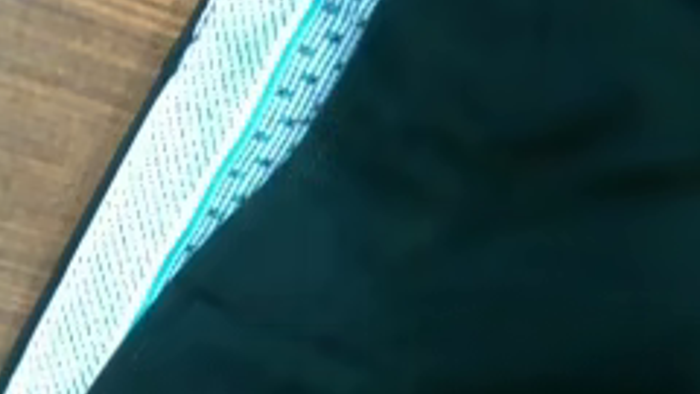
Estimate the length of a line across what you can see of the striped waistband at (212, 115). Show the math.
Real span ~ 3.0 cm
Edge pixels: (164, 87), (282, 156)
Apparent span = sqrt((282 - 164)**2 + (156 - 87)**2) = 137 px
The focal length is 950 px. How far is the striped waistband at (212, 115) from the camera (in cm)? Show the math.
Depth = focal length * real span / apparent span = 950 * 3.0 / 137 = 20.8 cm
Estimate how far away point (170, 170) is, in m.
0.205
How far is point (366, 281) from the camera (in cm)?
22.2
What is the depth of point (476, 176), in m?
0.219
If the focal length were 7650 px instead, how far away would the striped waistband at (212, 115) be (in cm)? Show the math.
Depth = focal length * real span / apparent span = 7650 * 3.0 / 137 = 167.5 cm
